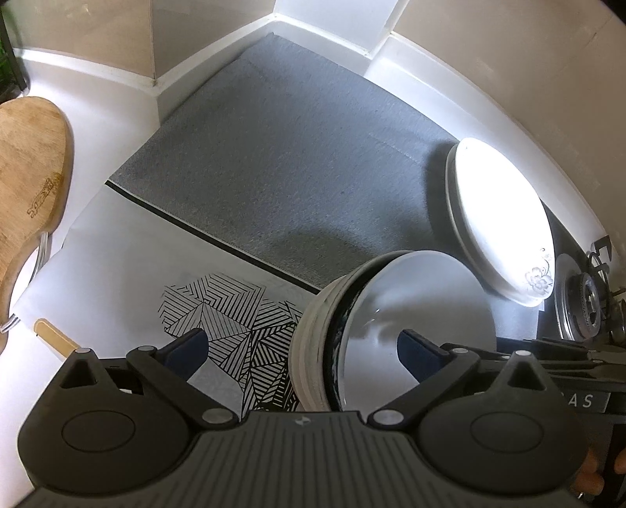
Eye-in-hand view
Along the camera's viewing axis, the point at column 383, row 213 is 11 inches out.
The scene depth at the point at column 526, row 310 is 11 inches.
The distance from the camera to the point at column 524, row 229 is 13 inches.
A string stretched from the point at column 200, row 388 to the point at column 113, row 371 would measure 4 inches.
Between the point at column 361, row 242 and the point at column 113, row 371, the object deeper in the scene is the point at column 361, row 242.
Of the point at column 506, row 202 and the point at column 200, row 388, the one farther from the camera is the point at column 506, row 202.
The direct distance between the point at column 506, row 202 and the point at column 524, row 229 works out to 2 inches.
